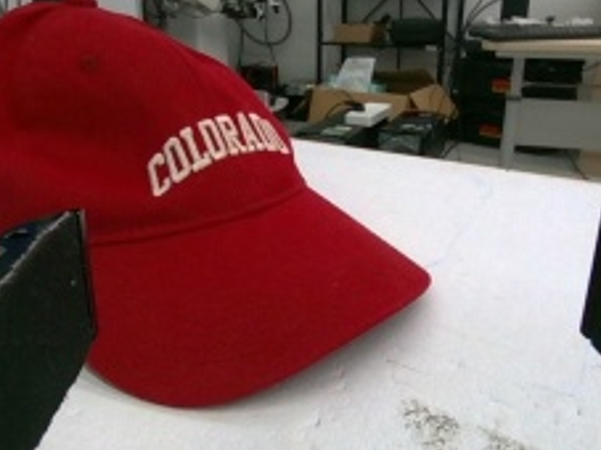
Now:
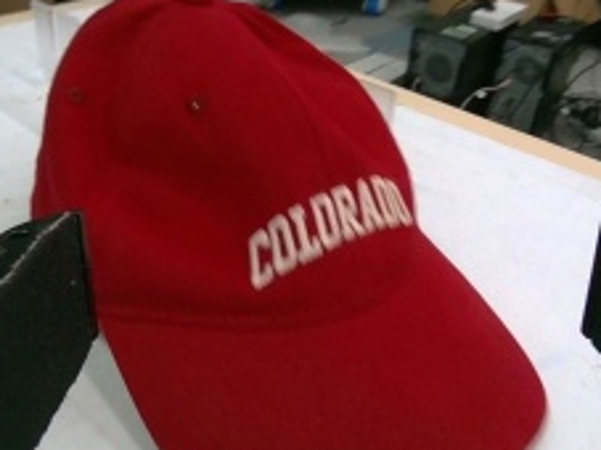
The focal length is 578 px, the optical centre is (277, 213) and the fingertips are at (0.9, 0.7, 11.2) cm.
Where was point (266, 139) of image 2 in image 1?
[152, 80]
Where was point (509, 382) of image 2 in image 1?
[391, 256]
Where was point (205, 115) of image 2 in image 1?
[97, 69]
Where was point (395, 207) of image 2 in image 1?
[273, 140]
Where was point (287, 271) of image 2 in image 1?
[182, 178]
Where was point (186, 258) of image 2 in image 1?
[91, 185]
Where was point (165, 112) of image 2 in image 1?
[61, 73]
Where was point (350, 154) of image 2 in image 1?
[228, 94]
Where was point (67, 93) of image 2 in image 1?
out of view
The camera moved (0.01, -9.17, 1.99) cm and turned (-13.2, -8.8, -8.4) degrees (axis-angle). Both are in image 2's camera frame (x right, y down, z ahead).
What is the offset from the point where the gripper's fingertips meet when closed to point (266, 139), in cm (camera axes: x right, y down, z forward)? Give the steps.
In image 1: (152, 80)
Lens distortion: small
Without the rotation = (152, 80) rotated by (13.2, 8.8, 8.4) degrees = (268, -78)
Disparity in y = -78 - 139 = -217 px
Pixels from centre = -78 - 213 = -291 px
Depth = (focal length * move down - pixels from centre * move ahead) / disparity = (578 * (-9.17) - (-291) * 1.99) / (-217) = (-5300.26 - (-579.09)) / (-217) = -4721.17 / (-217) = 21.8 cm
Right of the camera = (x - centre x) * depth / focal length = (266 - 277) * 21.8 / 578 = -0.4 cm
Down from the camera = (y - centre y) * depth / focal length = (139 - 213) * 21.8 / 578 = -2.8 cm
From the fingertips = (right, down, depth) - fingertips = (-0.4, -2.8, 21.8) - (0.9, 0.7, 11.2) = (-1.3, -3.5, 10.6) cm
Between the fingers? no
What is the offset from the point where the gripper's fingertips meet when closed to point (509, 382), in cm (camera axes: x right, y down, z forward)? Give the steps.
In image 1: (391, 256)
Lens distortion: small
Without the rotation = (391, 256) rotated by (13.2, 8.8, 8.4) degrees = (490, 145)
Disparity in y = 145 - 382 = -237 px
Pixels from centre = 145 - 213 = -68 px
Depth = (focal length * move down - pixels from centre * move ahead) / disparity = (578 * (-9.17) - (-68) * 1.99) / (-237) = (-5300.26 - (-135.32)) / (-237) = -5164.94 / (-237) = 21.8 cm
Right of the camera = (x - centre x) * depth / focal length = (509 - 277) * 21.8 / 578 = 8.8 cm
Down from the camera = (y - centre y) * depth / focal length = (382 - 213) * 21.8 / 578 = 6.4 cm
From the fingertips = (right, down, depth) - fingertips = (8.8, 6.4, 21.8) - (0.9, 0.7, 11.2) = (7.9, 5.7, 10.6) cm
Between the fingers? no
